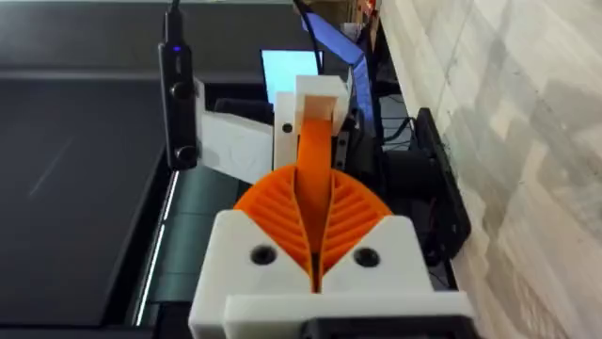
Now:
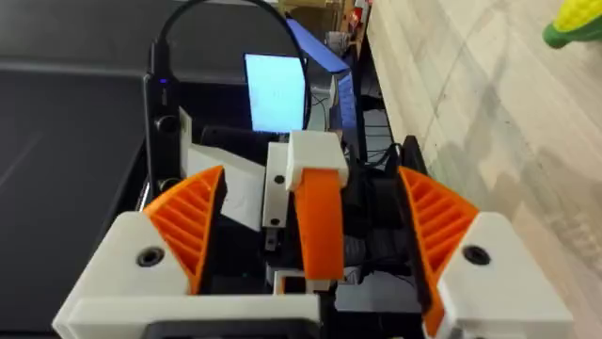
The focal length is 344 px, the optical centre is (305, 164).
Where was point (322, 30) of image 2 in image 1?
[337, 21]
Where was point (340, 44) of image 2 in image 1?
[356, 35]
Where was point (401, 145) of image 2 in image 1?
[414, 118]
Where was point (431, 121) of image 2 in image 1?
[443, 89]
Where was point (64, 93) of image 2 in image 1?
[91, 98]
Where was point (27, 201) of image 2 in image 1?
[61, 201]
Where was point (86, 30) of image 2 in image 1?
[109, 37]
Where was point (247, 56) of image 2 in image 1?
[264, 53]
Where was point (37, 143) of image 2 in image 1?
[68, 147]
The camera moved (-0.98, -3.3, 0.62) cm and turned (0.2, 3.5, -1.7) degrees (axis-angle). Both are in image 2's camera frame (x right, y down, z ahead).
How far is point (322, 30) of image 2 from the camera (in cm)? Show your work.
Match in image 1: (337, 21)
Lens distortion: small
Without the rotation = (337, 21) rotated by (-0.2, -3.5, 1.7) degrees = (320, 24)
Disparity in y = 24 − 30 = -6 px, too small to triangulate
Estimated depth ≈ 201.1 cm
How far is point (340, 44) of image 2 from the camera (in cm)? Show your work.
Match in image 1: (356, 35)
Lens distortion: small
Without the rotation = (356, 35) rotated by (-0.2, -3.5, 1.7) degrees = (338, 39)
Disparity in y = 39 − 44 = -5 px, too small to triangulate
Estimated depth ≈ 151.6 cm
